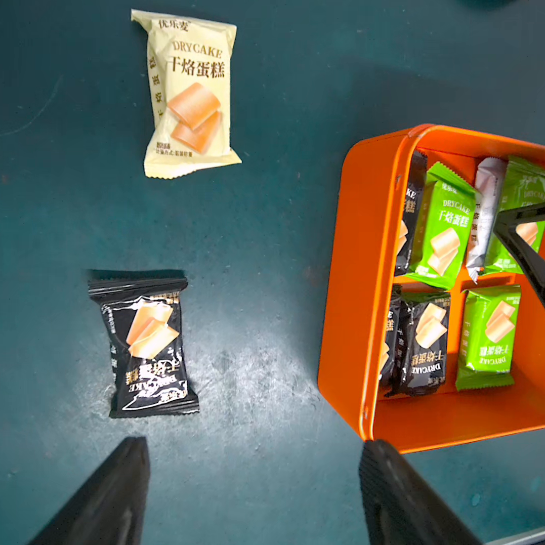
(1) If the photo were rotated 180 degrees, which side of the black packet at 155,389 would the green cookie packet at 486,353 be on, left or right?
A. left
B. right
Solution: A. left
(2) A card covers exactly one half of the image, left or right. Which half must it be if the part of the orange storage box at 445,419 is showing?
A. right
B. left
Solution: B. left
(3) If you pull the green cookie packet at 486,353 toward the centre of the photo, on which side of it are you, left or right?
A. left
B. right
Solution: A. left
